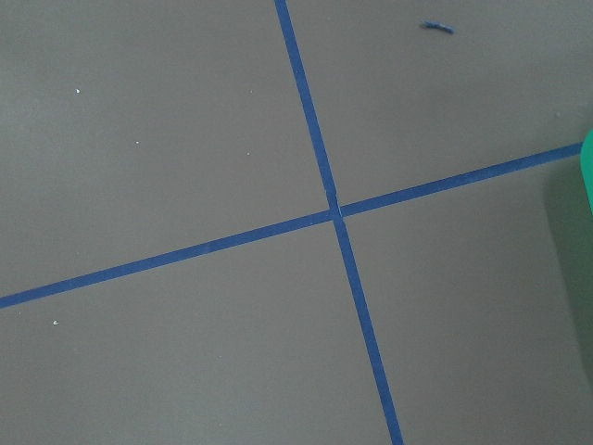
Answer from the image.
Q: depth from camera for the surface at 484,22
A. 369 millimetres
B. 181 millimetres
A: A
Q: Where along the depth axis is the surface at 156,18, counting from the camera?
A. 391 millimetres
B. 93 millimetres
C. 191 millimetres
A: A
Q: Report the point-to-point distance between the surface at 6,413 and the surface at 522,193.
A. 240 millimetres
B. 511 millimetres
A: B
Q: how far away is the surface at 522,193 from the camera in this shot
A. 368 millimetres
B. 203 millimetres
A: A
